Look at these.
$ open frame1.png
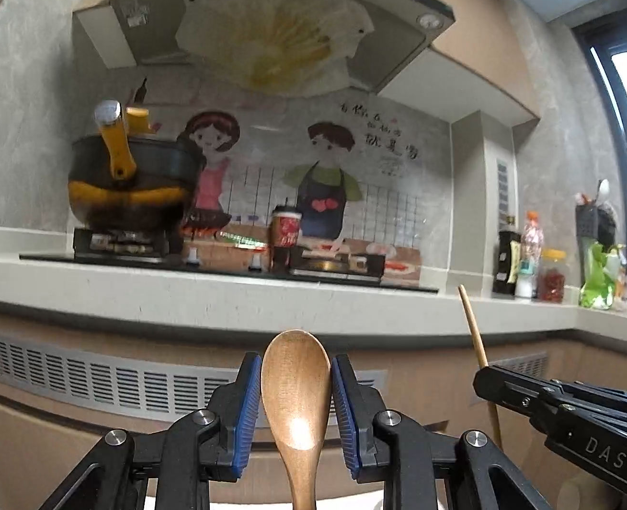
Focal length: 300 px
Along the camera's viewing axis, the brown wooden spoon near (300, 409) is ten centimetres out.
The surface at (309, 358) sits eleven centimetres from the camera.
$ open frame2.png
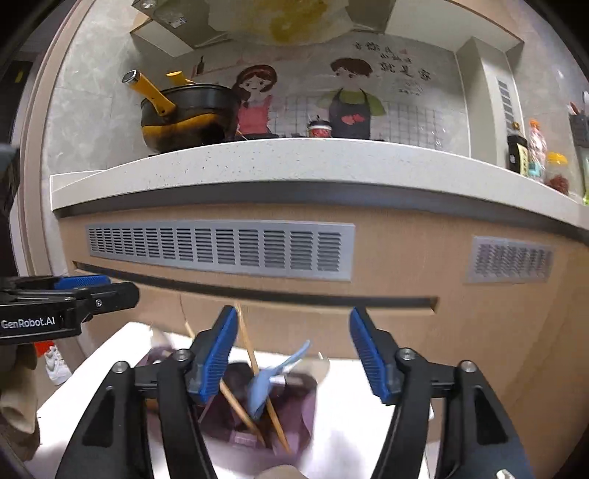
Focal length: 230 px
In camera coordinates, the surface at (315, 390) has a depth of eighteen centimetres.
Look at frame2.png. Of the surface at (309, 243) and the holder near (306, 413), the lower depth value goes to the holder near (306, 413).
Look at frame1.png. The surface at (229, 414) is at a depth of eight centimetres.
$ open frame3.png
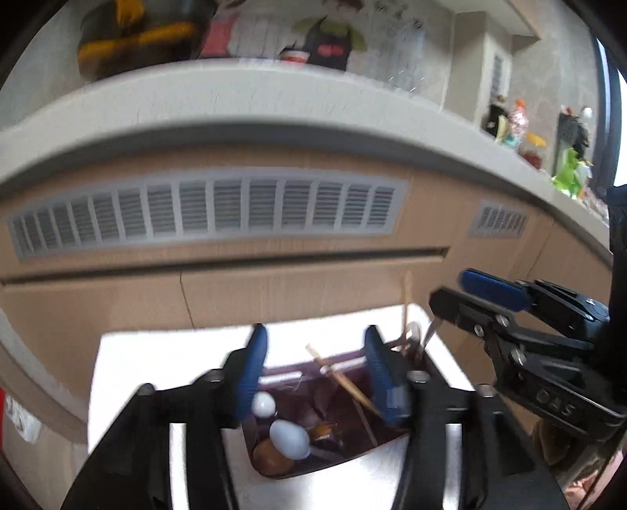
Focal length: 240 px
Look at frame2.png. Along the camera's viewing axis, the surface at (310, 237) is thirty centimetres out.
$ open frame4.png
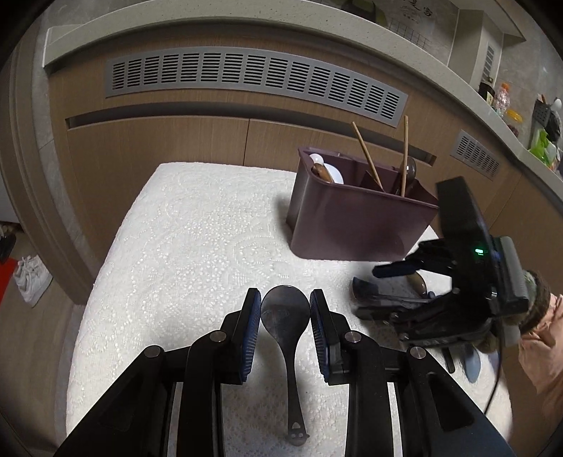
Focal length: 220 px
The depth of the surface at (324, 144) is forty centimetres.
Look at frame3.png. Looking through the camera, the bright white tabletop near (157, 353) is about twenty-seven centimetres away.
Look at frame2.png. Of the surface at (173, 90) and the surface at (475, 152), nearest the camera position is the surface at (173, 90).
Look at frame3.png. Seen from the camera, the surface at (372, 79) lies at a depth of sixty-five centimetres.
